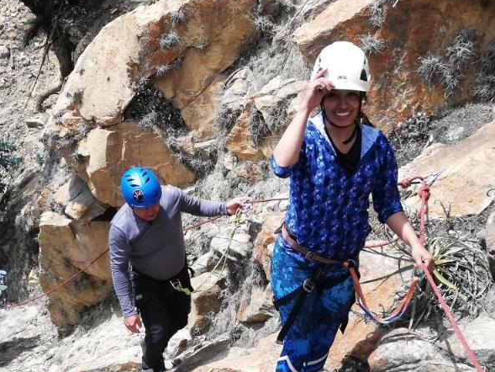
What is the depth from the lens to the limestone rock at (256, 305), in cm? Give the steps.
Edge pixels: (237, 311), (275, 311)
Actual size parallel to the image plane ≈ 31.5 cm
Size in pixels = 275 - 237 = 38 px
Focal length ≈ 660 px
Distance from the camera = focal length · actual size / size in pixels = 660 · 31.5 / 38 = 547.1 cm
